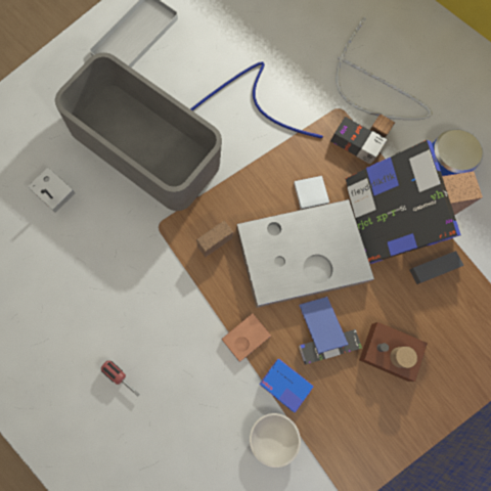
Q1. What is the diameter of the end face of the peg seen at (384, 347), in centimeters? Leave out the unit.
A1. 1.3

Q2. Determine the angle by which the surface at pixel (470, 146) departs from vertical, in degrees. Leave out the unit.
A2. 90

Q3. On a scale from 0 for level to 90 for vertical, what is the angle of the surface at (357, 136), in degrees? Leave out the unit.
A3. 0

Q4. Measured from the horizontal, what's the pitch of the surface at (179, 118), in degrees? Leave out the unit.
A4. 90

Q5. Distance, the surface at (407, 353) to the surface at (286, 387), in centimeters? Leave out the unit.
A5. 19.2

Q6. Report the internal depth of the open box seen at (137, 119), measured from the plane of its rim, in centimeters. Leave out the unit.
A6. 8.7

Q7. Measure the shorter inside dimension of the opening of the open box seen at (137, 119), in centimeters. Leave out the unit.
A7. 12.0

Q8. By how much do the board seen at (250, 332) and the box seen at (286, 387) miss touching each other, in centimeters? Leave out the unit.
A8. 3.5

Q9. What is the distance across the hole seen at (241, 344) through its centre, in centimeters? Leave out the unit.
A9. 2.4

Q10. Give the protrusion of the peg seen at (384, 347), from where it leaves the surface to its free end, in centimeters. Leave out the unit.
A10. 1.7

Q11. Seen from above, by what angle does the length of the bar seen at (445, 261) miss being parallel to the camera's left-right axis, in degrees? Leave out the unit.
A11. 23

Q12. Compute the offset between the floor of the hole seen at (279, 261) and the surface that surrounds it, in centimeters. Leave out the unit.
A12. 0.9

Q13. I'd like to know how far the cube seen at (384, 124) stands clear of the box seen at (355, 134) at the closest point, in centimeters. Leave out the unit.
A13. 1.0

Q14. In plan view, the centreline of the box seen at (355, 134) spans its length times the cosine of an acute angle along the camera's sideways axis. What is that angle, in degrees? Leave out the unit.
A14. 32

